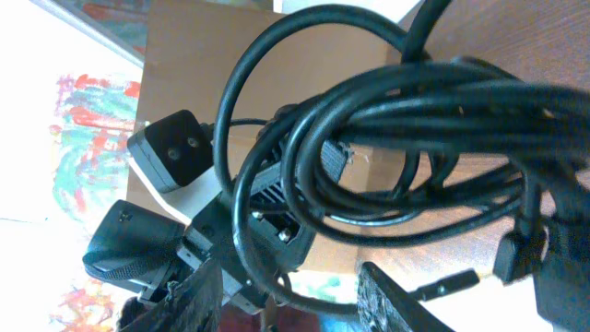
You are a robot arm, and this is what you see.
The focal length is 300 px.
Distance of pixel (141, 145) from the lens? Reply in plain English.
It's roughly 0.18 meters from the lens.
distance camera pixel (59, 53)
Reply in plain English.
Estimated at 2.10 meters.
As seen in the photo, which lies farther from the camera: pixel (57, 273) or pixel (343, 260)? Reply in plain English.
That's pixel (57, 273).
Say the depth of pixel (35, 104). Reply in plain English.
Looks like 2.29 meters.
